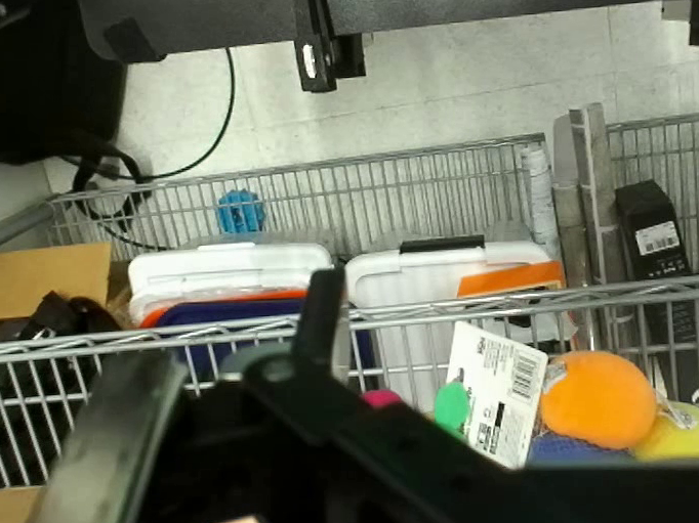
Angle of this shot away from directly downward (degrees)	28 deg
